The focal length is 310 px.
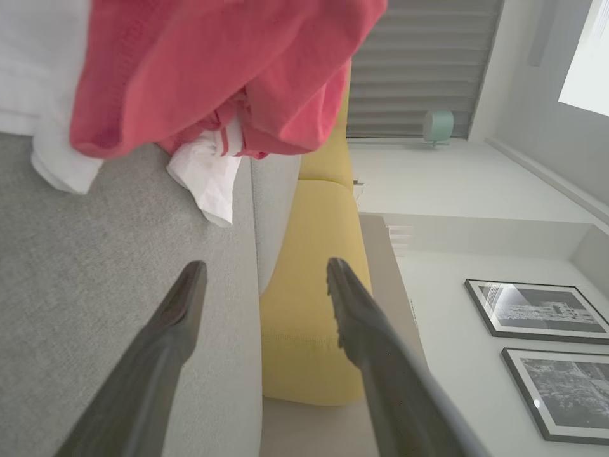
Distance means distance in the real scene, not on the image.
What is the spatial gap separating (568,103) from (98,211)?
3503 mm

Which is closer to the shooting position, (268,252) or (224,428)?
(224,428)

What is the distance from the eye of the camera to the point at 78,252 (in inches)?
4.66

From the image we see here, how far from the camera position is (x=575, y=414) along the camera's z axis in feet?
3.988

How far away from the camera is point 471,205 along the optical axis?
2.257 metres

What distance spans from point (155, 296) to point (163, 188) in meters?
0.065

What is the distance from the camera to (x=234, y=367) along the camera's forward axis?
0.338m

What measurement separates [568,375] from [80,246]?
1.846 meters

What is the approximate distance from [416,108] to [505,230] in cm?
201.5

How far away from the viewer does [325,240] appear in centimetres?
120.2

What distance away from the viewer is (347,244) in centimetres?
119.9

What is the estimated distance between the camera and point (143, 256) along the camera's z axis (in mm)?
161

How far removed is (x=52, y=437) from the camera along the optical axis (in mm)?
110

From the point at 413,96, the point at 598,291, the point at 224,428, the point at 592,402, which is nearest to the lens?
the point at 224,428

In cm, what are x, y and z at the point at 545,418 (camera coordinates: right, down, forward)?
(90.5, 71.4, 120.0)

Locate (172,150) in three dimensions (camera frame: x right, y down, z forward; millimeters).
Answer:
(-77, -46, 175)

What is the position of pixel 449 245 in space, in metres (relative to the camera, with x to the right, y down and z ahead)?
(0.963, 0.120, 2.200)

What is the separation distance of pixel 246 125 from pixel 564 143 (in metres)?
3.380

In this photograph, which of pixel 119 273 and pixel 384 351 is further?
pixel 119 273

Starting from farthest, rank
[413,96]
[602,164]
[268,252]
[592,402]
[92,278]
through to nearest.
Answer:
[413,96]
[602,164]
[592,402]
[268,252]
[92,278]

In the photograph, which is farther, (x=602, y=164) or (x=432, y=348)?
(x=602, y=164)

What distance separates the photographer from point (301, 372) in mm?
847

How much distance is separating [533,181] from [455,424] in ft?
10.578
